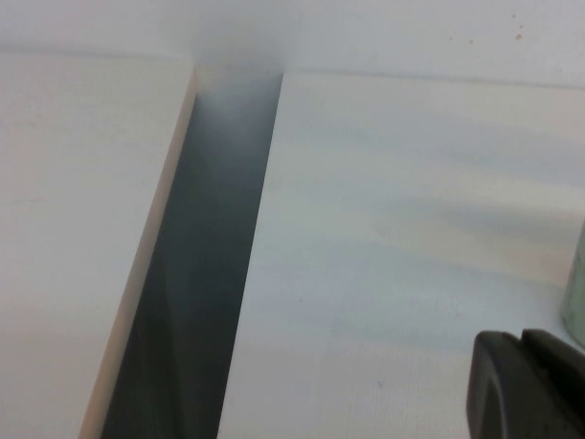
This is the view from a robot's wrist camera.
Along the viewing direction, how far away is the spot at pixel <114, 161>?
45.5 centimetres.

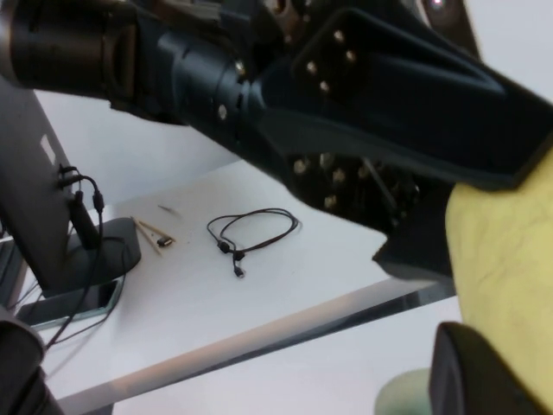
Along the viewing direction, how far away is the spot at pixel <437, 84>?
14.9 centimetres.

